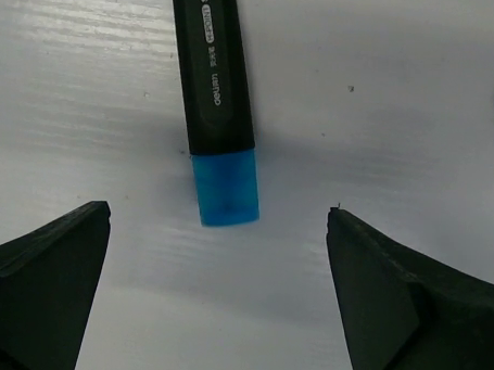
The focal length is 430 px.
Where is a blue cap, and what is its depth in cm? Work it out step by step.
Location: (224, 177)
Endpoints: (222, 154), (229, 225)
Size in pixels = √((229 - 222)² + (225 - 154)²) = 71 px
Actual size ≈ 3.1 cm
Distance from the camera = focal length · actual size / size in pixels = 430 · 3.1 / 71 = 18.8 cm
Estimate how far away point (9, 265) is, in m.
0.089
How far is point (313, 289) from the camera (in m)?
0.206
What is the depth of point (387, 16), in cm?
17.3
